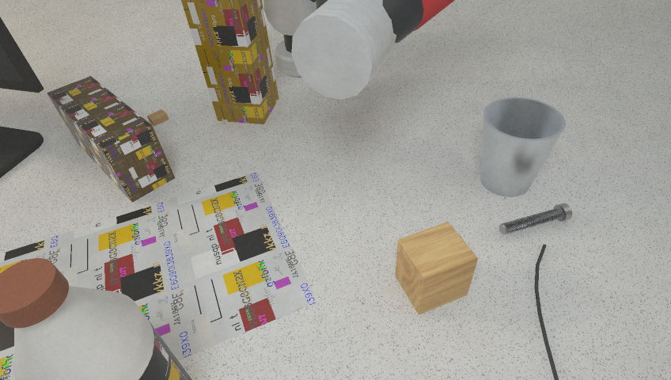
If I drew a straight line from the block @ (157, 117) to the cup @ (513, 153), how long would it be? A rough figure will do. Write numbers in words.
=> Four hundred ninety-seven millimetres.
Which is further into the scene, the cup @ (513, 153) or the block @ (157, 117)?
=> The block.
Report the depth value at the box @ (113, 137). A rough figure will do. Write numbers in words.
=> Four hundred sixty-two millimetres.
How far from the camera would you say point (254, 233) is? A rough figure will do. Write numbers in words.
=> Four hundred fifty-eight millimetres.
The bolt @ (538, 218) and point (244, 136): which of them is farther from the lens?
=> Point (244, 136).
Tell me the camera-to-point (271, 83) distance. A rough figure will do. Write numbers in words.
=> Six hundred twenty-one millimetres.
